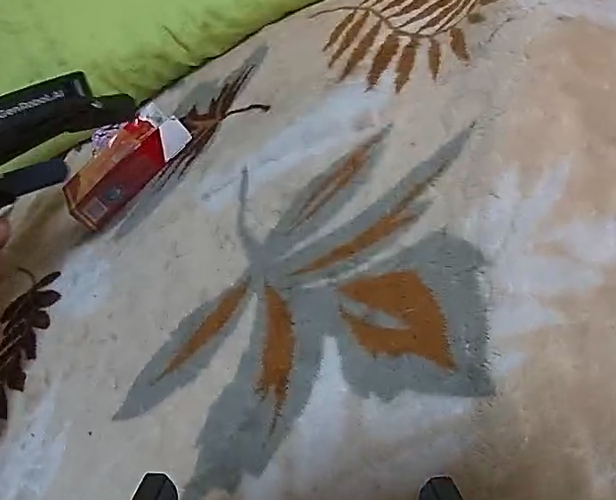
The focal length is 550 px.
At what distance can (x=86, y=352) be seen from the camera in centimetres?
24.9

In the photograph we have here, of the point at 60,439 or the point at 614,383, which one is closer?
the point at 614,383

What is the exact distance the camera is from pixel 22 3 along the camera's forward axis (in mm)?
435

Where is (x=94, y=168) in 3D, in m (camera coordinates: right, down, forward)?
(-0.140, -0.058, 0.343)

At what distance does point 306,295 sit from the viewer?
7.64 inches

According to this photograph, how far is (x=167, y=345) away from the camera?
21.9cm

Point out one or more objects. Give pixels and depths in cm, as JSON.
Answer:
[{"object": "pack", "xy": [129, 163], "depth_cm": 32.6}]

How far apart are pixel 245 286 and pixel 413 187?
0.075 metres

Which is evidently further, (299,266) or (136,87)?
(136,87)

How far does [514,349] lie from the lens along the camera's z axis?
0.135 m

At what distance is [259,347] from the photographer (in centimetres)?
19.0

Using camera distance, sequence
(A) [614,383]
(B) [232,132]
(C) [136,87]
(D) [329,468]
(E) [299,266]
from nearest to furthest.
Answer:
(A) [614,383] < (D) [329,468] < (E) [299,266] < (B) [232,132] < (C) [136,87]

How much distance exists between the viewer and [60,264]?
32.2cm

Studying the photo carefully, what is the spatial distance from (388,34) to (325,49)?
0.040m

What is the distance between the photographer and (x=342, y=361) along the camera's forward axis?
0.549ft

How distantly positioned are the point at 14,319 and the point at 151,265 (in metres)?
0.125

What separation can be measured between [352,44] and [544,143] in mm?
166

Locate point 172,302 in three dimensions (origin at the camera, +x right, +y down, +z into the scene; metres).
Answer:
(-0.059, 0.022, 0.235)
